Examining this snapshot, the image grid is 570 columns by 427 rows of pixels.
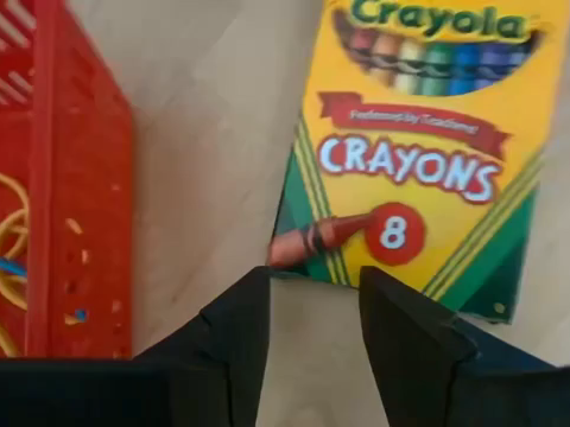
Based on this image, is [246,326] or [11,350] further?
[11,350]

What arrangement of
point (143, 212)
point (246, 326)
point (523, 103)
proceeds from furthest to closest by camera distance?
point (143, 212) > point (523, 103) > point (246, 326)

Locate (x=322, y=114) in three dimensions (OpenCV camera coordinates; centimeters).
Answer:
(1.1, -3.0, 11.7)

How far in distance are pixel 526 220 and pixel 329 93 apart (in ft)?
0.220

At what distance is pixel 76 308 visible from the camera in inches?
3.41

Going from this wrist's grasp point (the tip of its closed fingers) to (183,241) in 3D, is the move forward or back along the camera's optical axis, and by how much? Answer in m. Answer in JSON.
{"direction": "forward", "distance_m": 0.019}

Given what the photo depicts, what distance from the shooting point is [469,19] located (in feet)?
0.375

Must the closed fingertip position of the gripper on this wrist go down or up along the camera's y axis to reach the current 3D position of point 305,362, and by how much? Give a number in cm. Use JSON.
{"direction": "down", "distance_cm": 2.7}

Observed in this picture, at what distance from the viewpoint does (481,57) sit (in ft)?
0.368

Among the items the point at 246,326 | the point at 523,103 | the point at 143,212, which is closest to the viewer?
the point at 246,326

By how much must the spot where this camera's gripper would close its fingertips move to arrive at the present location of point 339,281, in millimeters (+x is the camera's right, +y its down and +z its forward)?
(8, 0, 4)

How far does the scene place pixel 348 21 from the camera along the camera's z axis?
0.393ft

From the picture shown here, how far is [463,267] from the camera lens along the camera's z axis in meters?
0.109

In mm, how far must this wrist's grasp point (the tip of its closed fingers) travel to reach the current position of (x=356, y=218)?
23

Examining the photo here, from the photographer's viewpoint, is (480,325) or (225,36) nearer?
(480,325)

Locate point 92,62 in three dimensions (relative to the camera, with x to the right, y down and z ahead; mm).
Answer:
(-50, -39, 99)

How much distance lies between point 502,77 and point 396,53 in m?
0.031

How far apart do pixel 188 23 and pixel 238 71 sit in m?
0.027

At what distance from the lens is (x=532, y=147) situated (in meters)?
0.108

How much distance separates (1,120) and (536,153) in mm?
178

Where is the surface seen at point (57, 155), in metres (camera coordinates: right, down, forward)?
(-0.048, -0.012, 0.080)

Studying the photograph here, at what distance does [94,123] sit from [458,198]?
10.2cm

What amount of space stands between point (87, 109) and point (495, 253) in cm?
11.6

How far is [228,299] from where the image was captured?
8.1 cm

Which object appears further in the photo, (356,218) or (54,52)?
(356,218)

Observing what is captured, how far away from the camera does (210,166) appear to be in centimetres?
13.1

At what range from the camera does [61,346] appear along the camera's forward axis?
78mm
